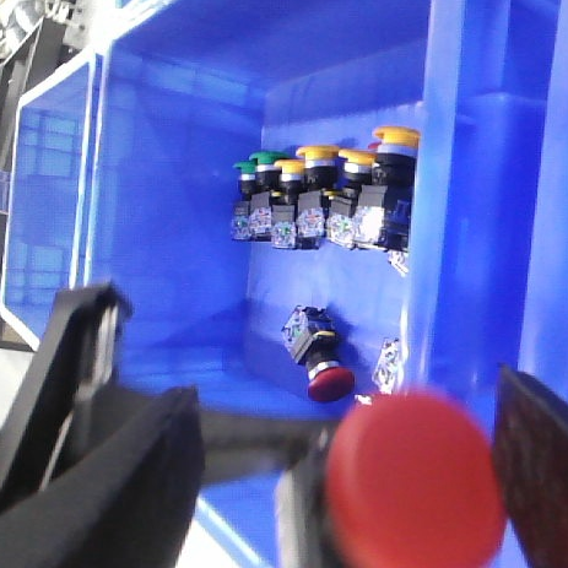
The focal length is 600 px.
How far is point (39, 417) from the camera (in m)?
0.151
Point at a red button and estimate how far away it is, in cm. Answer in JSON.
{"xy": [410, 482], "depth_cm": 10.8}
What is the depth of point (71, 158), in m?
0.872
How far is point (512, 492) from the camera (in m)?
0.107
